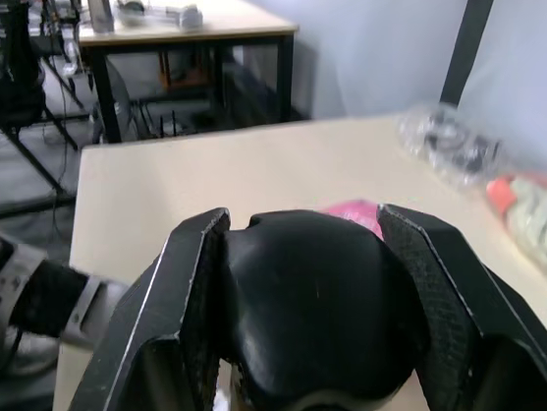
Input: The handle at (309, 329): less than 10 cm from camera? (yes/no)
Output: Yes
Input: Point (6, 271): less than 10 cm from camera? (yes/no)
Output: No
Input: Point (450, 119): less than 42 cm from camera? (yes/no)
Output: No
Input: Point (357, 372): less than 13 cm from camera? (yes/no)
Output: Yes
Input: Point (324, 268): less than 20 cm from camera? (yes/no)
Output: Yes
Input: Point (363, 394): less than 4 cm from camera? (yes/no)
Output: No
